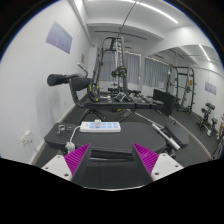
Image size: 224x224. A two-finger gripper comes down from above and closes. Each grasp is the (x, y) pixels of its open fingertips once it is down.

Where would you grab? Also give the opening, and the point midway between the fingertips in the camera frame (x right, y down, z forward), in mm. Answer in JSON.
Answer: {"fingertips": [[64, 148], [76, 146]], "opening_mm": 73, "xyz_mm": [-241, 207, 434]}

